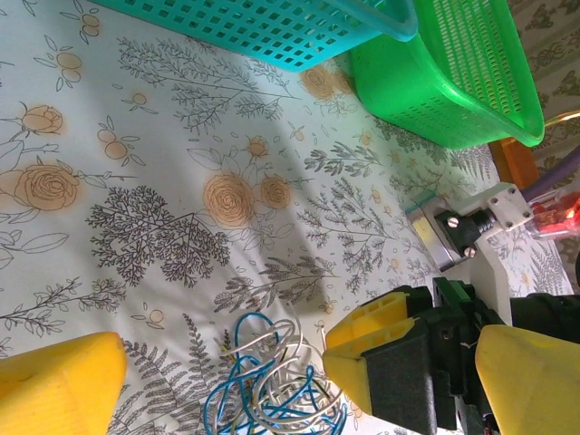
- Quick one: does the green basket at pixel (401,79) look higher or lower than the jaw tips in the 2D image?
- The green basket at pixel (401,79) is higher in the 2D image.
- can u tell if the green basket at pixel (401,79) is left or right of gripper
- Hmm, right.
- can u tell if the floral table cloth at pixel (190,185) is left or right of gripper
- Hmm, left.
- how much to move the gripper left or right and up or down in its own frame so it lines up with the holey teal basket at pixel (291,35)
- Move the gripper 0.4 cm to the left and 8.0 cm up.
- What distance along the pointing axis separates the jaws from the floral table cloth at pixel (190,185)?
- About 15.2 cm, forward only.
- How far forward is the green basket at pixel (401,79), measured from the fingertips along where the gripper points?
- Around 27.3 cm to go.
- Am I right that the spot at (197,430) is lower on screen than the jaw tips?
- Yes.
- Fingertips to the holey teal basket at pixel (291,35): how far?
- approx 24.4 cm
